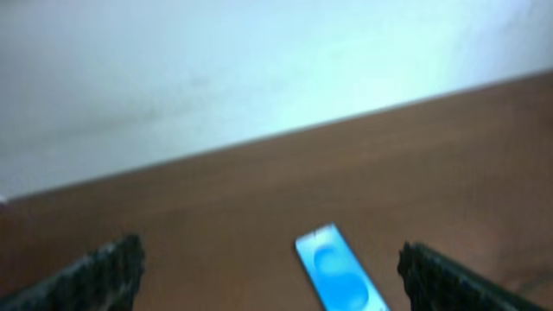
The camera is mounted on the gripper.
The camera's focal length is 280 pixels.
**Question:** find the forward offset of the phone @ (344, 286) from the fingertips along the gripper's axis
**Answer:** 201mm

**Question:** What two moves in the plane perpendicular to the gripper's axis would put the TCP in line with the phone @ (344, 286)?
**Answer:** Right by 95mm; down by 265mm

